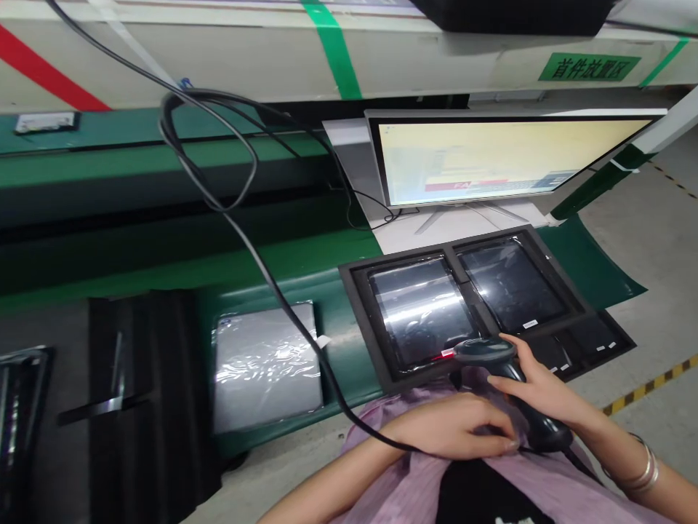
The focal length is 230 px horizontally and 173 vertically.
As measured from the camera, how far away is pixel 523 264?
1.325ft

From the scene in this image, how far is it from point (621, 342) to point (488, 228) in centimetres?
73.9

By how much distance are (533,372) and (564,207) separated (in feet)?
1.707

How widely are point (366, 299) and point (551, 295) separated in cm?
37.5

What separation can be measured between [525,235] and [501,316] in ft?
0.833

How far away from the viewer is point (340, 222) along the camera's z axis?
614 millimetres

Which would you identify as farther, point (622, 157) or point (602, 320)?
point (602, 320)

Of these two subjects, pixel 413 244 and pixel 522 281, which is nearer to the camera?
pixel 522 281

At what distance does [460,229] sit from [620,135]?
37.2cm

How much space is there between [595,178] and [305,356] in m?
0.757

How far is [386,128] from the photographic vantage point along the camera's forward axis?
0.911ft

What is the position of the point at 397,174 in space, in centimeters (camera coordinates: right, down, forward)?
(7.4, -18.8, 37.8)

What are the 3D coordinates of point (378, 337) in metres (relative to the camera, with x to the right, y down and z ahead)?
(0.049, 0.174, 0.420)

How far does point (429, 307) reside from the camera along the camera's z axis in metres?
0.987

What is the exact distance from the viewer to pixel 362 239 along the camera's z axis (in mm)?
603

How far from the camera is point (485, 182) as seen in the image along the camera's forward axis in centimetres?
40.3

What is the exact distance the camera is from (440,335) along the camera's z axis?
387 millimetres

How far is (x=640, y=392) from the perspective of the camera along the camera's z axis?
0.752 m

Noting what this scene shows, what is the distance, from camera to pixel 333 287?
57.1 centimetres

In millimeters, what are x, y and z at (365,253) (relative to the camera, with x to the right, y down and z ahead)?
(38, -27, 591)
